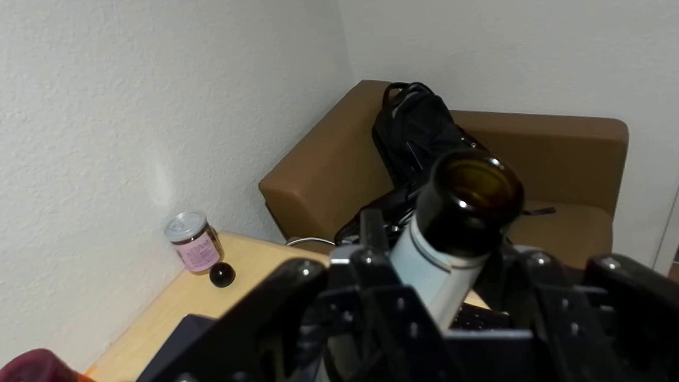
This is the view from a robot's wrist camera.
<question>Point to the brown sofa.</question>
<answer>545,143</answer>
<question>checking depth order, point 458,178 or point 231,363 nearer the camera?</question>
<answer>point 231,363</answer>
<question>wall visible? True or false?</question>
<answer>true</answer>
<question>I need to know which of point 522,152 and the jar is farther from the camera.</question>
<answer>point 522,152</answer>
